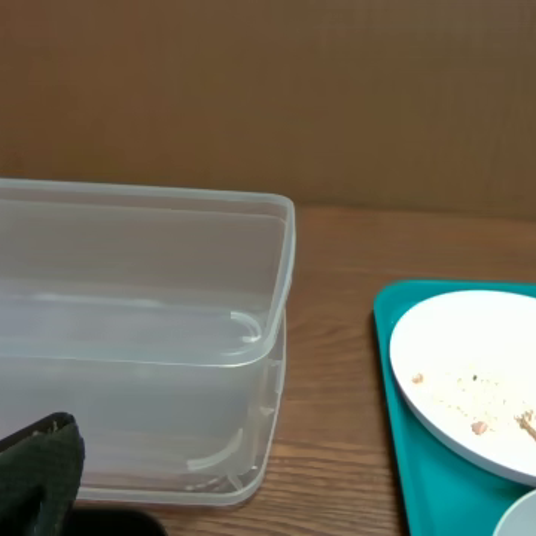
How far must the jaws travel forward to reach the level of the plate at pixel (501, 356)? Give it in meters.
Around 0.229 m to go.
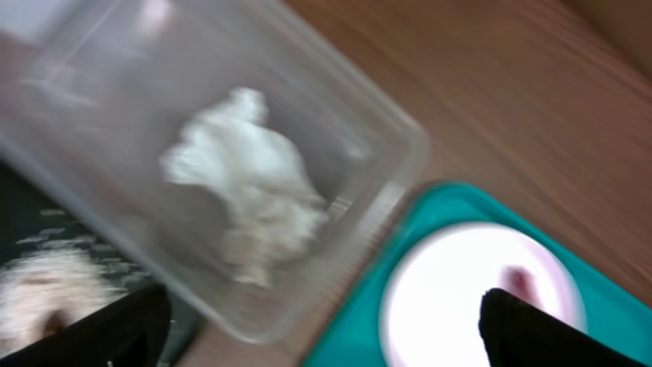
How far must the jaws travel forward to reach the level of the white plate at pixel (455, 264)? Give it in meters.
Around 0.183 m to go.
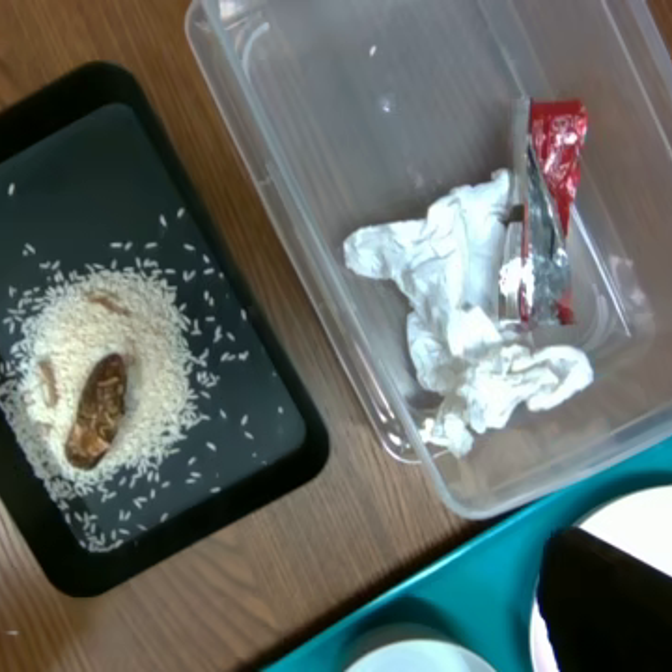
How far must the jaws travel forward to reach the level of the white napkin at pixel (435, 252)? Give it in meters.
Around 0.250 m to go.
